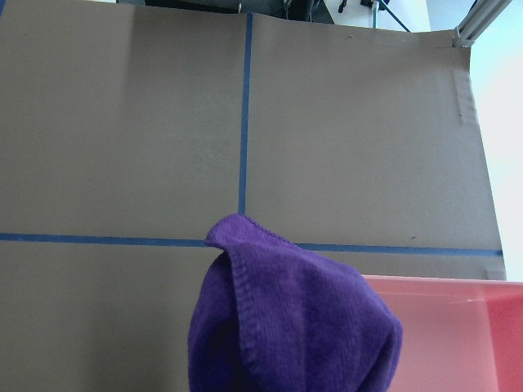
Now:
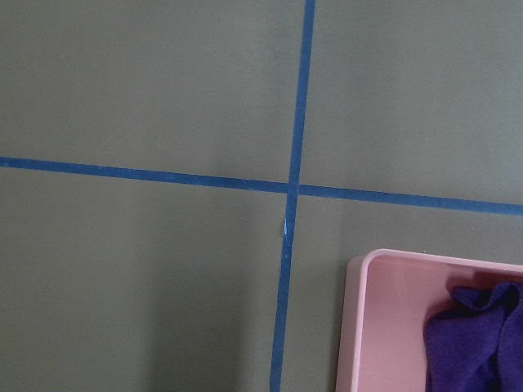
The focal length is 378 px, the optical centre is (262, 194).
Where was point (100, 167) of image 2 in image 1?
[98, 237]
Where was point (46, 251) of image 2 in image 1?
[54, 304]
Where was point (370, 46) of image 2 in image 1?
[284, 149]
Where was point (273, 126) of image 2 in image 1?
[224, 203]
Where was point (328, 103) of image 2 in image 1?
[260, 186]
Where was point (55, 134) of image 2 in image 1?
[62, 215]
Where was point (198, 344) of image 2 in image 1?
[178, 364]
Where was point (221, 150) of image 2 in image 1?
[189, 221]
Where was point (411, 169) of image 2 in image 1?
[317, 227]
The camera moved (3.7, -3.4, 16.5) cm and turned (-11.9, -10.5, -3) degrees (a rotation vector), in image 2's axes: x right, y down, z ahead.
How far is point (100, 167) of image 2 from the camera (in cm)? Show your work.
Match in image 1: (98, 237)
Lens distortion: small
Without the rotation = (98, 237) rotated by (11.9, 10.5, 3) degrees = (175, 151)
Disparity in x = 175 − 100 = 75 px
Pixels from centre = 175 − 262 = -87 px
Depth = (focal length × move right − pixels from centre × move ahead) ÷ disparity = (378 × 3.7 − (-87) × 16.5) ÷ 75 = (1398.6 − (-1435.5)) ÷ 75 = 2834.1 ÷ 75 = 37.8 cm
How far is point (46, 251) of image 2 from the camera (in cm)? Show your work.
Match in image 1: (54, 304)
Lens distortion: small
Without the rotation = (54, 304) rotated by (11.9, 10.5, 3) degrees = (139, 209)
Disparity in x = 139 − 46 = 93 px
Pixels from centre = 139 − 262 = -123 px
Depth = (focal length × move right − pixels from centre × move ahead) ÷ disparity = (378 × 3.7 − (-123) × 16.5) ÷ 93 = (1398.6 − (-2029.5)) ÷ 93 = 3428.1 ÷ 93 = 36.9 cm
